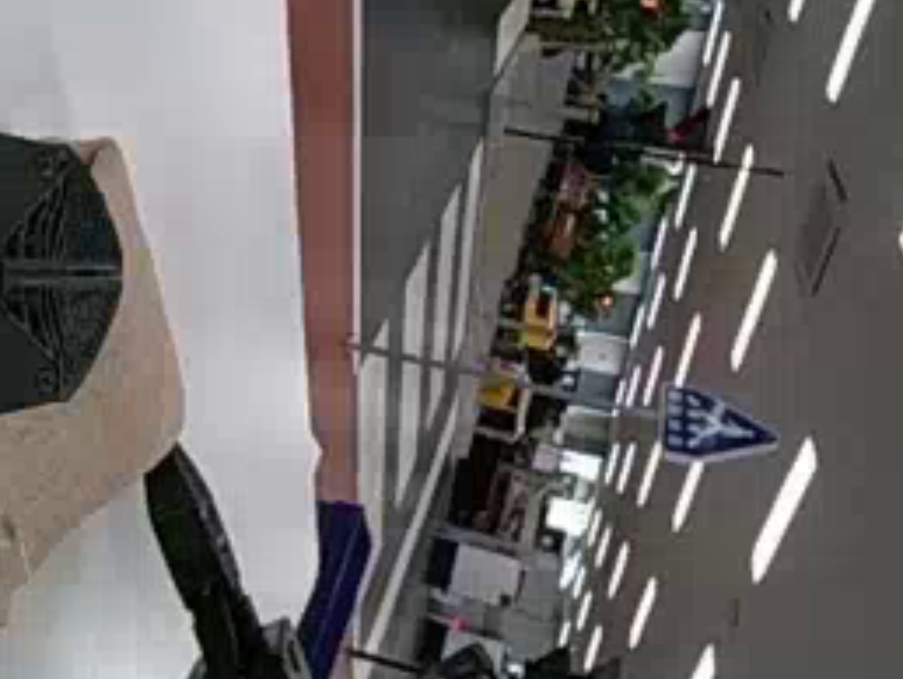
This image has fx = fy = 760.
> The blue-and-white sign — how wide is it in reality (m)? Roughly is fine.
0.4 m
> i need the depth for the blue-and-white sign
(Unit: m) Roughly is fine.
3.3 m
